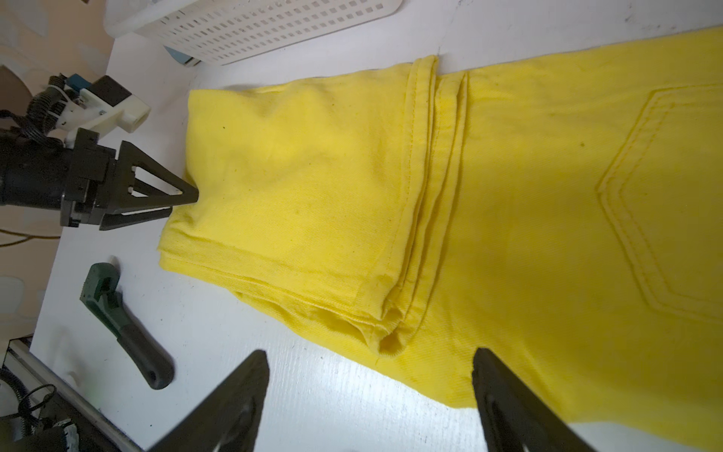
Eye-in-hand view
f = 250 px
### Which ways, and how much each, should the gripper shift so its fingertips land on the stitched back pocket @ column 665, row 196?
167 mm to the right, 35 mm up and 68 mm forward in the hand's frame.

